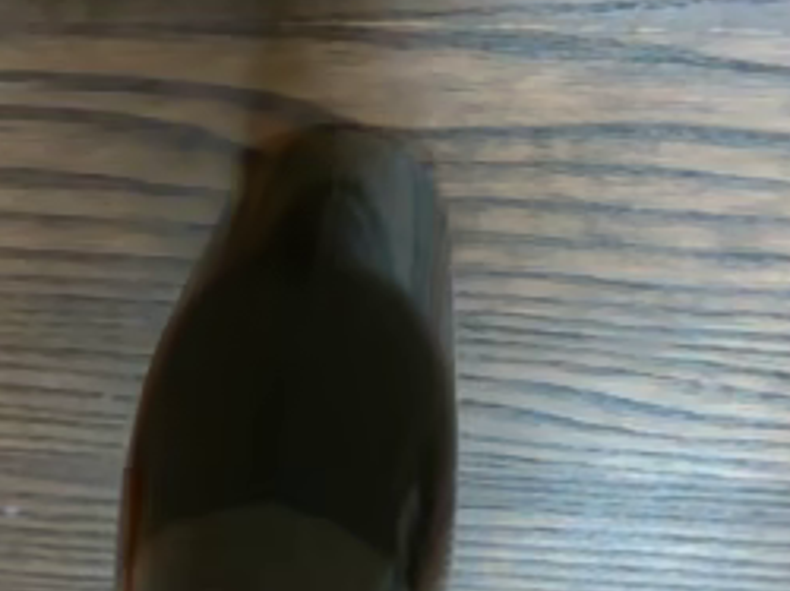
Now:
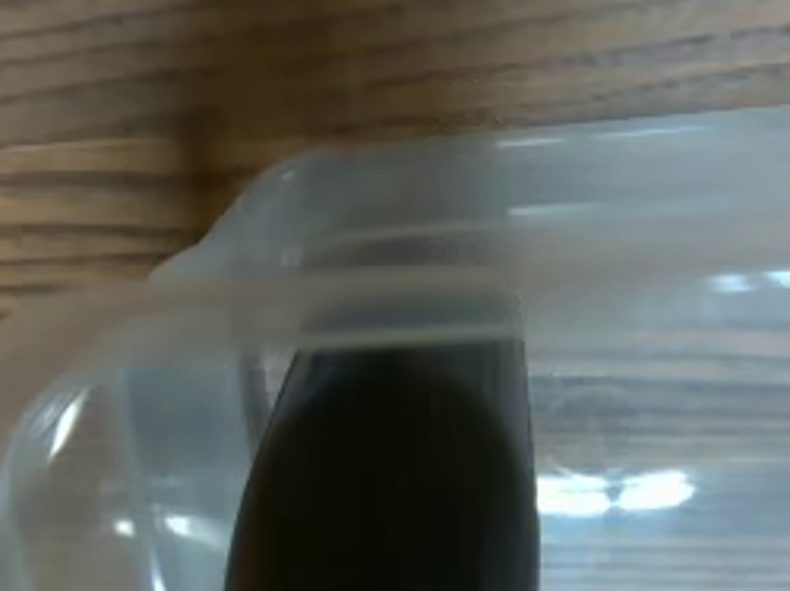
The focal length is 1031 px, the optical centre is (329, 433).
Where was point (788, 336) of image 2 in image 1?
out of view
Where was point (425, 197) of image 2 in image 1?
out of view
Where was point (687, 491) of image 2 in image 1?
out of view
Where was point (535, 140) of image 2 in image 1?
out of view
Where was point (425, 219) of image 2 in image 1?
out of view
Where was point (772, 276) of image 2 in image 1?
out of view
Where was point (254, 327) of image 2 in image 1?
out of view
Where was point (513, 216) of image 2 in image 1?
out of view
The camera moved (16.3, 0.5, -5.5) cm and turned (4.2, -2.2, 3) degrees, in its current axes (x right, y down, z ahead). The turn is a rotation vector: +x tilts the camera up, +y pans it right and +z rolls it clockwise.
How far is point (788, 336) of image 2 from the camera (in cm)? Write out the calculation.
Match in image 1: out of view, so can't triangulate
Estimated depth ≈ 18.8 cm
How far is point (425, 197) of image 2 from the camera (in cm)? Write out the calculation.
Match in image 1: out of view, so can't triangulate
Estimated depth ≈ 18.2 cm
